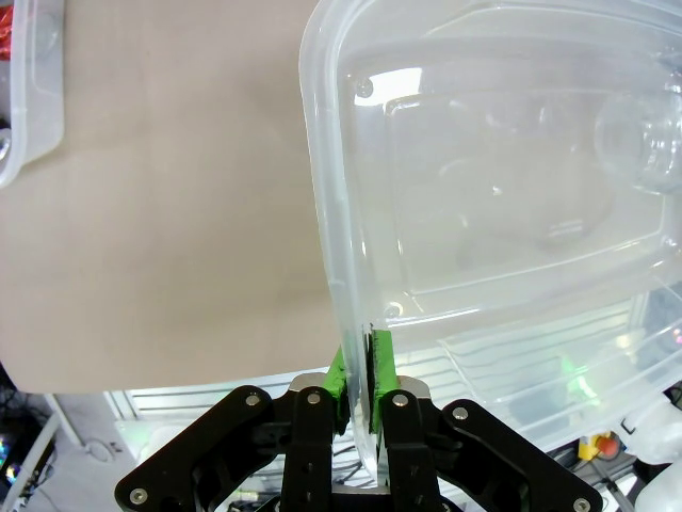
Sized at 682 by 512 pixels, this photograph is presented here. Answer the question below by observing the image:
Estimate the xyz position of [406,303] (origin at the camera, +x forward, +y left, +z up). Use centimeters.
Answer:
(33.6, -5.8, -3.7)

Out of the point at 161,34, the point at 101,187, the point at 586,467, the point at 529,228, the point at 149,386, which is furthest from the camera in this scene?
the point at 586,467

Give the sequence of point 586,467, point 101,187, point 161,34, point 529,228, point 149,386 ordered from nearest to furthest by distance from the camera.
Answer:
point 161,34
point 101,187
point 529,228
point 149,386
point 586,467

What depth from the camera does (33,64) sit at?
0.246 m

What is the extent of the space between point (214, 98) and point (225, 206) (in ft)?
0.314

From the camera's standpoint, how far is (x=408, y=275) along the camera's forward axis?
1.099ft

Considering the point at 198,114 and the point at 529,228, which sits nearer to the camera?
the point at 198,114

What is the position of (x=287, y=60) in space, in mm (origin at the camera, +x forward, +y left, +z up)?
(292, 45, 168)

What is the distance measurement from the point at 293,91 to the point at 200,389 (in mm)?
478

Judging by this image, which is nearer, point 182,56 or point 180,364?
point 182,56

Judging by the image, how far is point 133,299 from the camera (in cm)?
35.2

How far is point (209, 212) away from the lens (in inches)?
13.03

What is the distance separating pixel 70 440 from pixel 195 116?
6.678 ft

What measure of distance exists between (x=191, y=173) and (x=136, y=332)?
18.0 centimetres

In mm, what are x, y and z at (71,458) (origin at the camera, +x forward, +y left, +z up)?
(1541, 1467, -1069)

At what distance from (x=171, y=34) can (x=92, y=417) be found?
1.834 metres

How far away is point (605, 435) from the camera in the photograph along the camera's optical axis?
633 mm

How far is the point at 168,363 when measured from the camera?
0.382 meters

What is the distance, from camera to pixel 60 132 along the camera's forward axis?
279 millimetres

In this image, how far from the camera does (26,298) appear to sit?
33.6cm

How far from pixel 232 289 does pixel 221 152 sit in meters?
0.130

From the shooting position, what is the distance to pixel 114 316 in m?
0.356

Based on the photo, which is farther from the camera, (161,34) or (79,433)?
(79,433)
